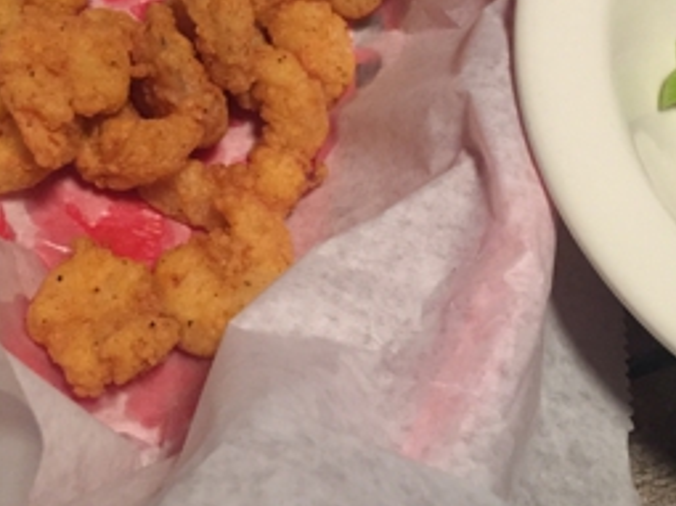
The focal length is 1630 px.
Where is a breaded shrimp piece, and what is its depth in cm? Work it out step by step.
Pixel: (237, 184)
Endpoints: (144, 200), (319, 173)
Span in the image = √((319 - 144)² + (200 - 173)²) = 177 px
Real span ≈ 3.8 cm
Distance = focal length × real span / span in the image = 1630 × 3.8 / 177 = 35.0 cm
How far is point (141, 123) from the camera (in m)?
0.35
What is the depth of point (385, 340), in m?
0.31
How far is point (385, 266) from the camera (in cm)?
31.4
